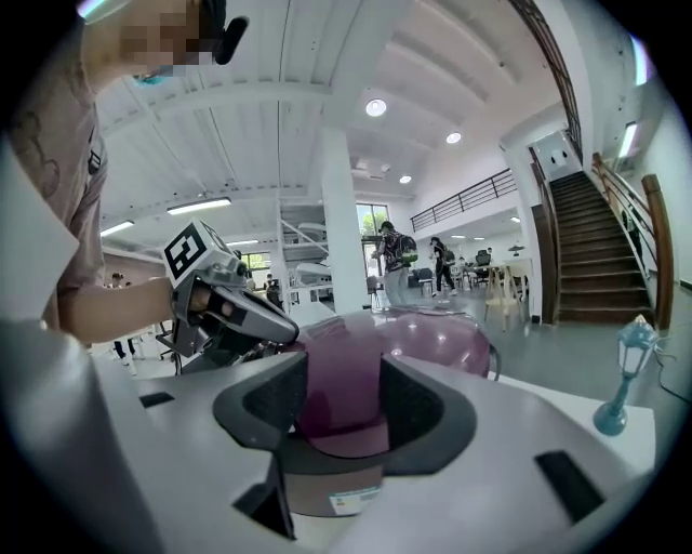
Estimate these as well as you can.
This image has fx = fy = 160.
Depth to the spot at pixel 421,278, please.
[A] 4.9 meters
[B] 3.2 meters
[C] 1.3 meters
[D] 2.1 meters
[A]
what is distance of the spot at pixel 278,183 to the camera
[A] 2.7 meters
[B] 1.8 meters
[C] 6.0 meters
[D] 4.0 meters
[A]
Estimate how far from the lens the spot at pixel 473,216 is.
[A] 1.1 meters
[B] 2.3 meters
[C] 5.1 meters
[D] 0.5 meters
[C]
